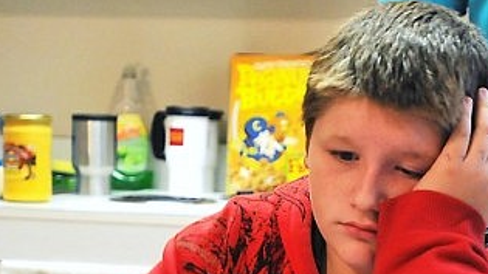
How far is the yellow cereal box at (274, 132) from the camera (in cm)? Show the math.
Endpoints: (269, 54), (262, 191)
True span ≈ 33.3 cm
Span in pixels = √((269 - 262)² + (191 - 54)²) = 137 px
Focal length ≈ 1240 px
Depth = focal length · true span / span in pixels = 1240 · 33.3 / 137 = 301.4 cm
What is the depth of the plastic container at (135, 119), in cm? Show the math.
Endpoints: (132, 64), (132, 190)
True span ≈ 32.0 cm
Span in pixels = 190 - 64 = 126 px
Depth = focal length · true span / span in pixels = 1240 · 32.0 / 126 = 314.9 cm
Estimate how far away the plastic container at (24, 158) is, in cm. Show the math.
Endpoints: (27, 114), (27, 202)
True span ≈ 20.7 cm
Span in pixels = 202 - 114 = 88 px
Depth = focal length · true span / span in pixels = 1240 · 20.7 / 88 = 291.7 cm
